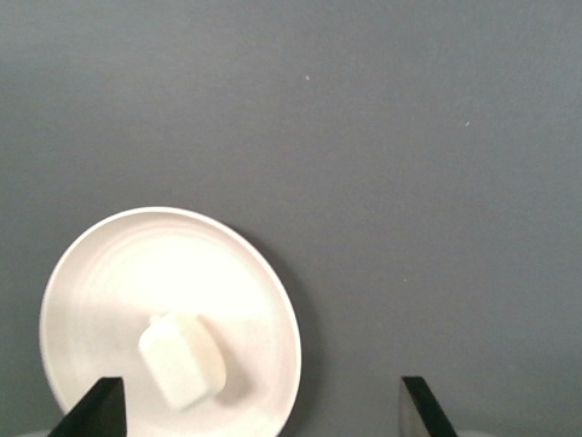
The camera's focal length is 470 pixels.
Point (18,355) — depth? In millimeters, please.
378 millimeters
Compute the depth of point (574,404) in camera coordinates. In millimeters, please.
303 millimeters
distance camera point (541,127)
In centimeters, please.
29.4 centimeters
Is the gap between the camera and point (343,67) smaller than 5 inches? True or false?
false
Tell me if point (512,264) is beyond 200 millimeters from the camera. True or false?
true
